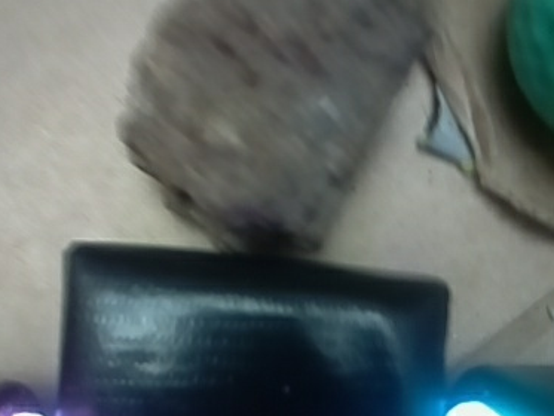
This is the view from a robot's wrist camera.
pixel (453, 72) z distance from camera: 78 millimeters
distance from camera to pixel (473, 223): 77 millimeters
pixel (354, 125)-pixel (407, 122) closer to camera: pixel (354, 125)
